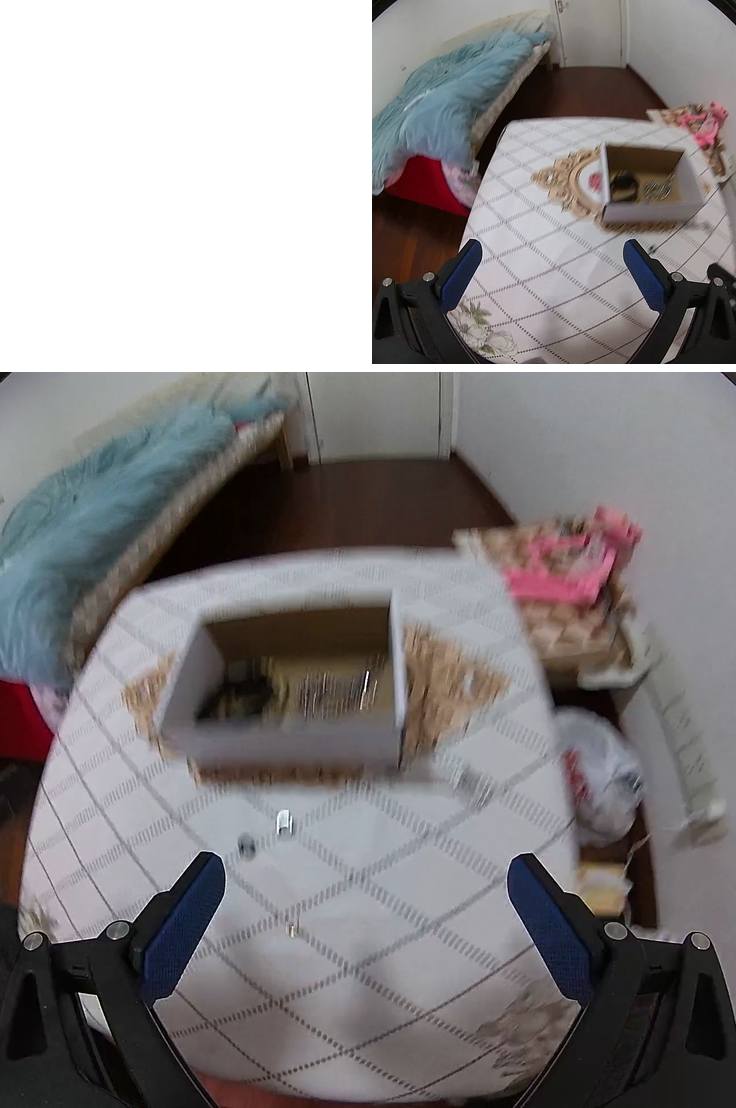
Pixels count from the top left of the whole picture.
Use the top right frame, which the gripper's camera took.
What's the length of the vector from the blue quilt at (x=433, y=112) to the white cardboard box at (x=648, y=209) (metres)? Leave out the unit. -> 0.545
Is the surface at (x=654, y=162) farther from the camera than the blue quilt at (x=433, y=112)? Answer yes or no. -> No.
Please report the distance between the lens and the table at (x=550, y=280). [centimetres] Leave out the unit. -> 23.2
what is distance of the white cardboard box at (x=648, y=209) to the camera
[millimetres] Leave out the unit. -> 220
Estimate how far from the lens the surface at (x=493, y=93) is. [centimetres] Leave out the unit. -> 58.7
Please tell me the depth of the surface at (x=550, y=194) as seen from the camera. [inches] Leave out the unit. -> 12.7
